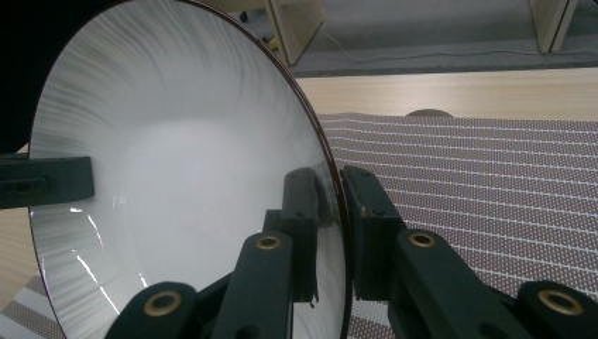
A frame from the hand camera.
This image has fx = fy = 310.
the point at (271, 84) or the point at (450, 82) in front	The point at (271, 84)
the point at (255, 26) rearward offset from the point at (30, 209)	195.6 centimeters
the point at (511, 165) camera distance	22.7 centimeters
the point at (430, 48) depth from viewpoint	154.3 centimeters
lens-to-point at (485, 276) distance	18.1 centimeters
